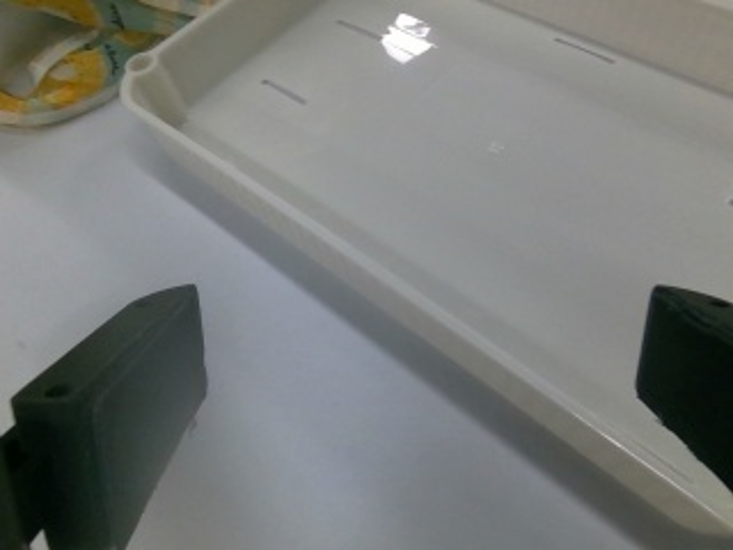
Prompt: Please report the distance between the lens and the bag at (30, 51). Use centimeters. Just the number.
Response: 28.3

Prompt: What's the distance to point (395, 173) from the camera position (centimeters)? Just the number.
Response: 24.0

Prompt: Tell me if point (138, 402) is beyond 3cm from the camera.
Response: yes

Prompt: Which is further into the scene, point (612, 514) or point (44, 498)?
Response: point (612, 514)

Prompt: I'm wondering how far the bag at (30, 51) is from point (424, 239). Use centimeters. Just the number.
Response: 25.1

Prompt: Based on this photo, what's the distance between point (633, 489) and point (83, 248) (centimeters)? Just the number.
Response: 25.1

